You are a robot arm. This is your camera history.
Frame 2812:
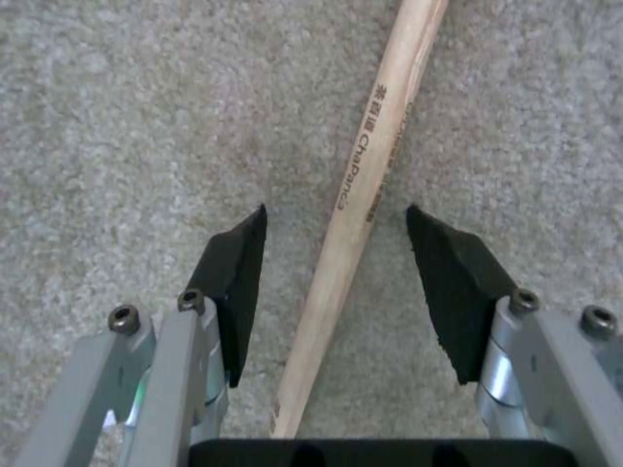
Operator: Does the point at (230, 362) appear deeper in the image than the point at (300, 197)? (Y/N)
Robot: N.
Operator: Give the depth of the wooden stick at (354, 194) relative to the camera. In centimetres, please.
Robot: 11.9 cm from the camera.
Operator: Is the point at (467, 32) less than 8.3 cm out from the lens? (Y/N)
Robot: N.
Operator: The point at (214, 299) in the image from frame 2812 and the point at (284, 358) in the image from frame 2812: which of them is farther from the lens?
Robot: I'd go with the point at (284, 358) in the image from frame 2812.
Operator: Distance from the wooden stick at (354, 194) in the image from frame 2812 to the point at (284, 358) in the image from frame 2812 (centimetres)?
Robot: It's about 6.8 cm.
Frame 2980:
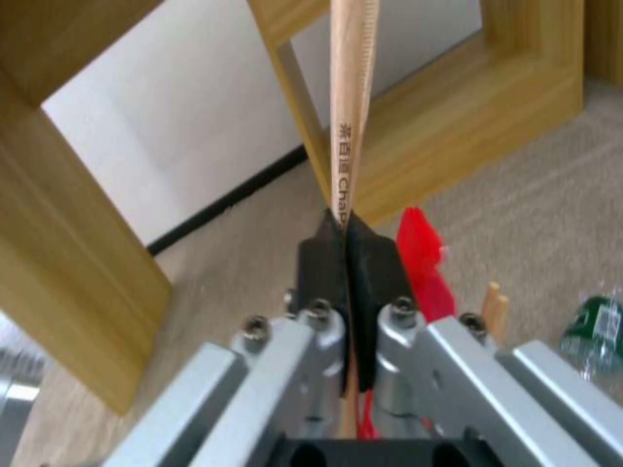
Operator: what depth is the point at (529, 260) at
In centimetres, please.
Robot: Approximately 53.0 cm.
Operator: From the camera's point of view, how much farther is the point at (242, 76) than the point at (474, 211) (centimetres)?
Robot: It's 37.6 cm farther away.
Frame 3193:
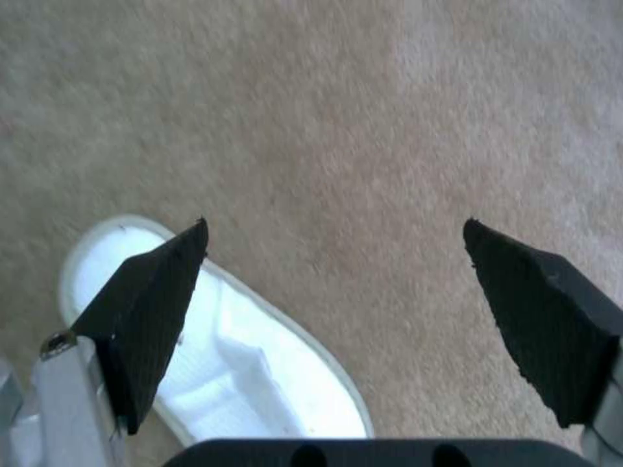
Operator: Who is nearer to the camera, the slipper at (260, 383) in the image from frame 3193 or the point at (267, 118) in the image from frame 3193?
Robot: Looks like the slipper at (260, 383) in the image from frame 3193.
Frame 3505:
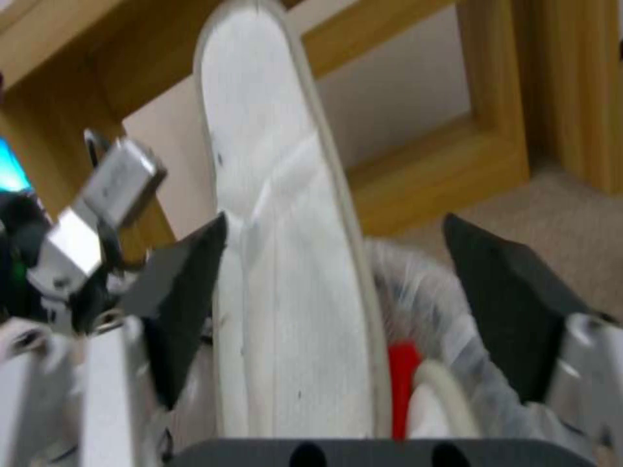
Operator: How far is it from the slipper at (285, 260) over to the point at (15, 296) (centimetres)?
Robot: Roughly 14.9 cm.
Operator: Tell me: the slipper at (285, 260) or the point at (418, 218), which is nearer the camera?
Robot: The nearer one is the slipper at (285, 260).
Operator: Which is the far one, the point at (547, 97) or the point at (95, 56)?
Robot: The point at (95, 56) sits farther back.
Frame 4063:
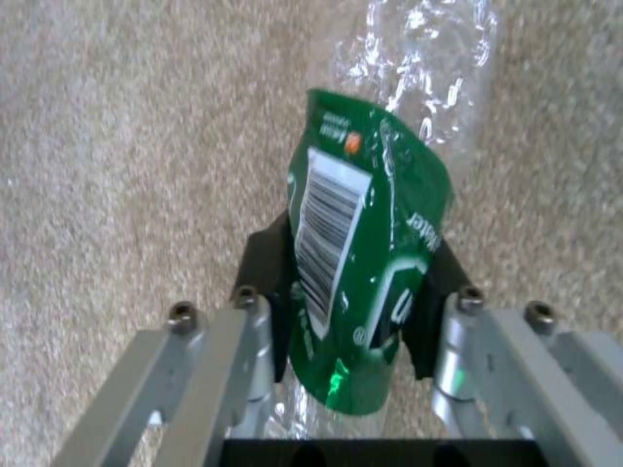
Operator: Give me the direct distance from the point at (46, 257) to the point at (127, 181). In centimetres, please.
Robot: 7.1 cm
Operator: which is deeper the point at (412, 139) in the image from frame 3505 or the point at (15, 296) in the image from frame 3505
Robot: The point at (412, 139) in the image from frame 3505.
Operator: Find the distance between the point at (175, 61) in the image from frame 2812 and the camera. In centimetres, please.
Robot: 12.5 cm.
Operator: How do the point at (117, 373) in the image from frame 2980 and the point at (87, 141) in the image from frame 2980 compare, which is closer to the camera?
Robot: The point at (117, 373) in the image from frame 2980 sits closer.
